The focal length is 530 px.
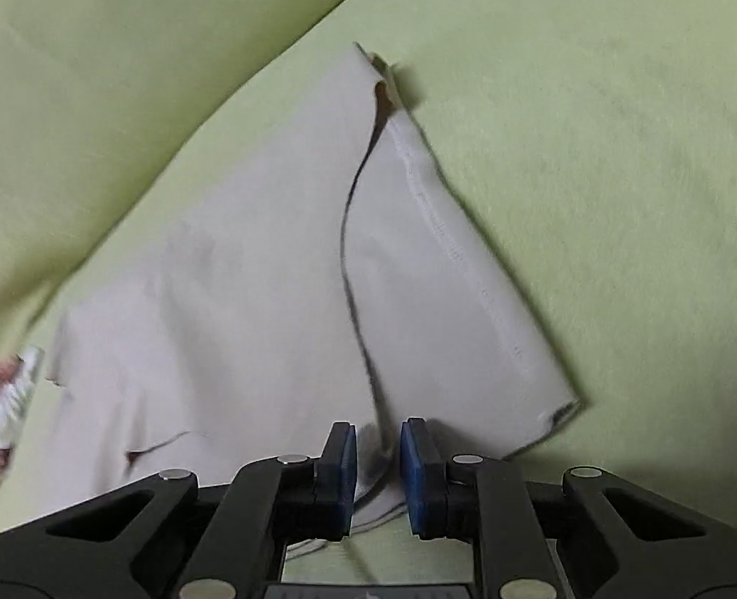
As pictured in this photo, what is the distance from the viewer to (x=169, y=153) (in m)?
0.553

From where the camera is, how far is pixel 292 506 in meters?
0.087

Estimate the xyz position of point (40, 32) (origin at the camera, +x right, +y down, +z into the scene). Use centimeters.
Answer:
(-32.9, -27.1, 42.4)

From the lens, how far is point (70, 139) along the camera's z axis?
0.511m

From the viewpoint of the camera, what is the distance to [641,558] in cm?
6.1

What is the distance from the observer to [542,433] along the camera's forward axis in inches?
5.53

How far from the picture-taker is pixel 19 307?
26.53 inches

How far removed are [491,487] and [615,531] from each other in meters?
0.023

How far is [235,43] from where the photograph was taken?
0.481 m

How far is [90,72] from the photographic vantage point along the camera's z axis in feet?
1.526

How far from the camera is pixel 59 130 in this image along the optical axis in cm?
50.1

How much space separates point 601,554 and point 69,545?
7.6 cm

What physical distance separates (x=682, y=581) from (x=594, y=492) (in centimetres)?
2.4

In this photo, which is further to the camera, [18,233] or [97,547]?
[18,233]

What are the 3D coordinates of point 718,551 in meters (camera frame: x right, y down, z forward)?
(0.050, 0.036, 0.060)

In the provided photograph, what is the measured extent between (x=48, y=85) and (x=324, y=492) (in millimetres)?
559

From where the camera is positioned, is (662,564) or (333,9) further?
(333,9)

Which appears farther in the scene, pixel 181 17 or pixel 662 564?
pixel 181 17

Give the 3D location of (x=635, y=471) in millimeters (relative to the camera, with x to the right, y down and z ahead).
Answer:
(68, 44, 121)

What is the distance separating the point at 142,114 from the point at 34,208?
0.196 m

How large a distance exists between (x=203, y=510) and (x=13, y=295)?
0.748 m
